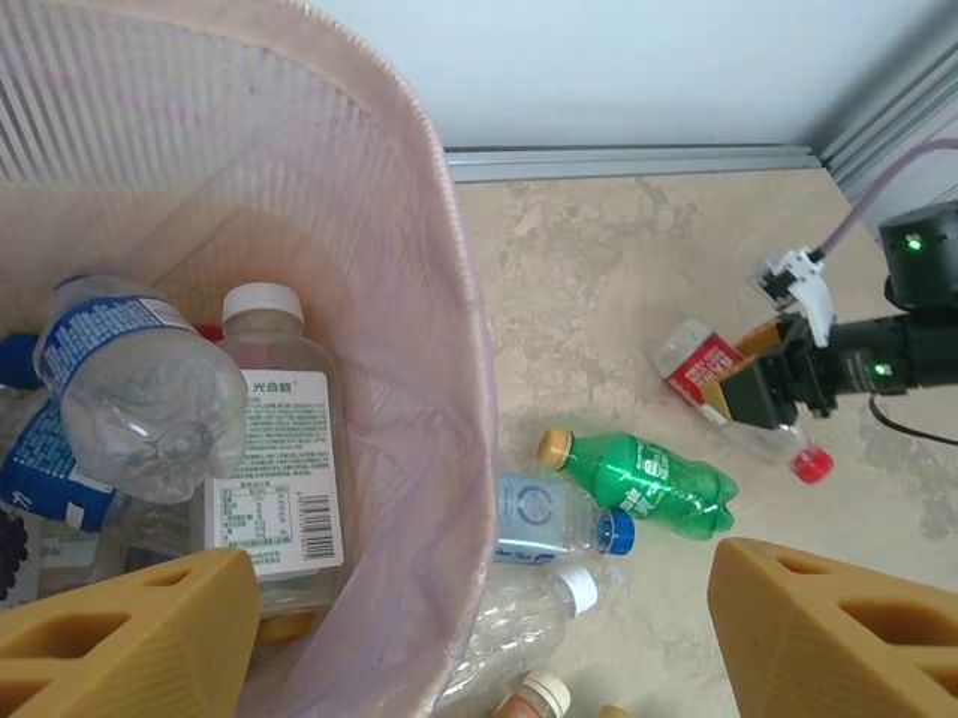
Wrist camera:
Suppose the image is mirrored across its vertical midline. Is the white-labelled bottle at pixel (270,449) then right or left of centre?
a) right
b) left
a) right
Listing the pink liner at pixel (449,299) and the white-labelled bottle at pixel (270,449) by position from left to right, someone accidentally reversed the order. Which ended up first, the pink liner at pixel (449,299) or the white-labelled bottle at pixel (270,449)?
a) the pink liner
b) the white-labelled bottle
a) the pink liner
Someone directly behind the camera, looking where it looks, wants to face the crushed blue-labelled bottle at pixel (135,389). Should they turn right or left?
a) left
b) right
a) left
In the camera view, is neither 'the gripper is right of the crushed blue-labelled bottle at pixel (135,389)' nor 'the crushed blue-labelled bottle at pixel (135,389) is left of the gripper' false?
a) yes
b) no
a) yes
Cropping in from just one edge, from which edge, top or bottom, would the pink liner at pixel (449,299) survive longer than the white-labelled bottle at pixel (270,449)?
a) bottom
b) top
a) bottom
